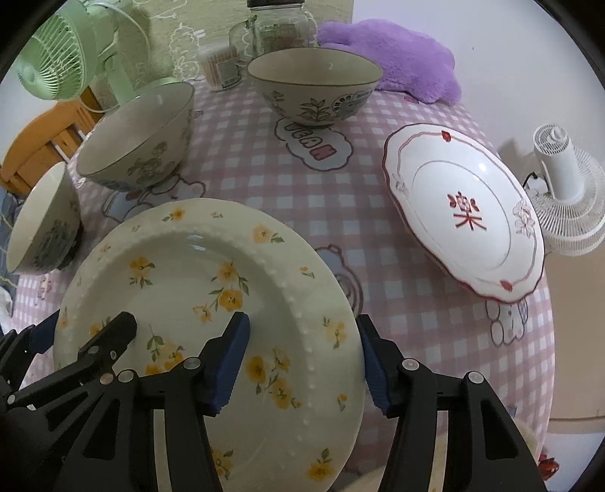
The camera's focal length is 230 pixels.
From the look of it, the spot at (122, 253) is twelve centimetres from the camera.
The distance between the lens and the spot at (287, 452) is eight centimetres.
The distance from the camera to the spot at (439, 227) is sixteen centimetres.
